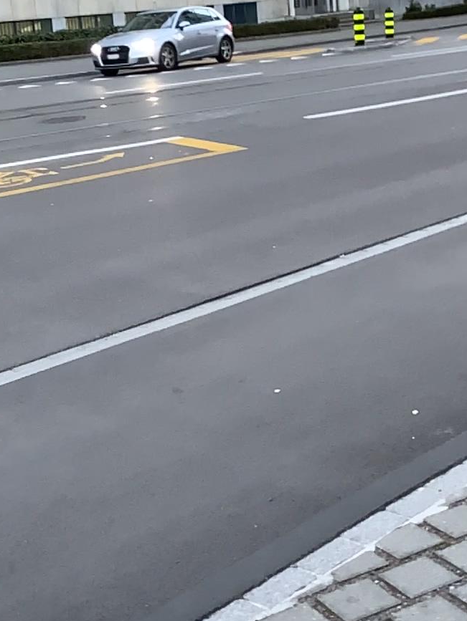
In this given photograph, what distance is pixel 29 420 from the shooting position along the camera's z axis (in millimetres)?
4754

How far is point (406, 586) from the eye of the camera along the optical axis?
312 cm

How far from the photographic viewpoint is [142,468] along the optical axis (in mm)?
4121

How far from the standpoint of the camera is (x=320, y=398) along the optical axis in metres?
4.58

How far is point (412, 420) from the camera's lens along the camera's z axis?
4.28 m

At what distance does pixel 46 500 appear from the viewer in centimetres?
395

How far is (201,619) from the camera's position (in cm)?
309

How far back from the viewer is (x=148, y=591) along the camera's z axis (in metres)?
3.26
